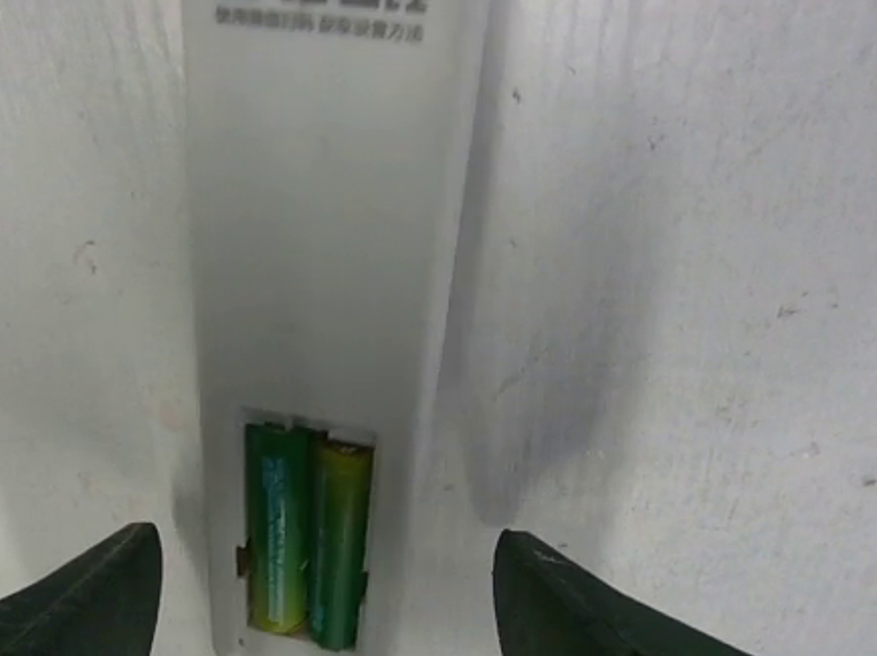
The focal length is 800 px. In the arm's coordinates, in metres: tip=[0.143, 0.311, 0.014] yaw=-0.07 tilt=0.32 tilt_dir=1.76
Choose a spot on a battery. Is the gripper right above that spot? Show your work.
Battery: pixel (340, 465)
Where the gripper would land: (323, 547)
Offset right in the image: about 0.004 m
Offset up in the image: about 0.026 m
Image right, in the arm's axes = (cos(yaw), sin(yaw)) = (cos(-0.07), sin(-0.07)) = (0.998, -0.070)
Image up, in the arm's axes = (-sin(yaw), cos(yaw)) = (0.070, 0.998)
Move = offset right * image right + offset up * image up = 0.004 * (0.998, -0.070) + 0.026 * (0.070, 0.998) = (0.006, 0.026) m
Target = tip + move = (0.143, 0.311) + (0.006, 0.026) = (0.149, 0.337) m
Length of the move = sqrt(0.006^2 + 0.026^2) = 0.027 m
Lined up (within 0.02 m)? 0.027 >= 0.02, so no
